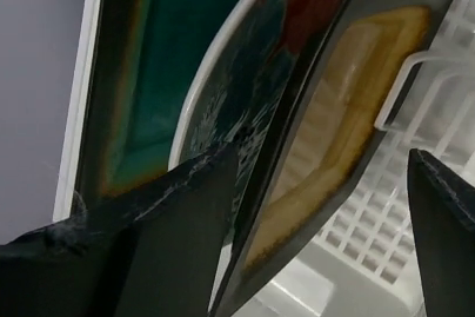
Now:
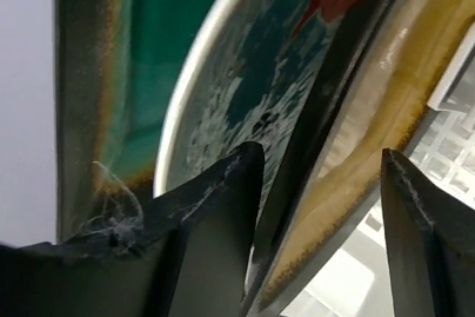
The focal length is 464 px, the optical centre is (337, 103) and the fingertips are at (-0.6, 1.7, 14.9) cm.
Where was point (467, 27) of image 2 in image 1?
[402, 61]
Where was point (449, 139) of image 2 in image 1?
[395, 159]
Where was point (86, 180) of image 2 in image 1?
[94, 182]
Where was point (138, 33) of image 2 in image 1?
[144, 63]
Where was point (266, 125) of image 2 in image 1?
[243, 137]
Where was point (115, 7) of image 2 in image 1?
[132, 40]
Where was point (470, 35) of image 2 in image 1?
[405, 67]
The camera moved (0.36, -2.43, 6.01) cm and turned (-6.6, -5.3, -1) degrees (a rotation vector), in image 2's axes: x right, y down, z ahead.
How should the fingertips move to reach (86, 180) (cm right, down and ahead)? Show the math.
In image 1: (94, 182)
Lens distortion: small
Without the rotation = (94, 182) rotated by (6.6, 5.3, 1) degrees = (148, 122)
Parallax in x = 148 − 86 = 62 px
Pixels from centre = 148 − 337 = -189 px
Depth = (focal length × move right − pixels from centre × move ahead) / parallax = (464 × 0.36 − (-189) × 6.01) / 62 = (167.04 − (-1135.89)) / 62 = 1302.93 / 62 = 21.0 cm
Right of the camera ≈ -11.5 cm
Down from the camera ≈ 3.6 cm
From the fingertips = (right, down, depth) − fingertips = (-11.5, 3.6, 21.0) − (-0.6, 1.7, 14.9) = (-10.9, 1.9, 6.1) cm
Would closing now pinch that exact spot? no
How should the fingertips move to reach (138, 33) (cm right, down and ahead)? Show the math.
In image 1: (144, 63)
Lens distortion: small
Without the rotation = (144, 63) rotated by (6.6, 5.3, 1) degrees = (191, 8)
Parallax in x = 191 − 138 = 53 px
Pixels from centre = 191 − 337 = -146 px
Depth = (focal length × move right − pixels from centre × move ahead) / parallax = (464 × 0.36 − (-146) × 6.01) / 53 = (167.04 − (-877.46)) / 53 = 1044.5 / 53 = 19.7 cm
Right of the camera = (x − centre x) × depth / focal length = (138 − 337) × 19.7 / 464 = -8.4 cm
Down from the camera = (y − centre y) × depth / focal length = (33 − 103) × 19.7 / 464 = -3.0 cm
From the fingertips = (right, down, depth) − fingertips = (-8.4, -3.0, 19.7) − (-0.6, 1.7, 14.9) = (-7.8, -4.7, 4.8) cm
Would closing now pinch that exact spot? no
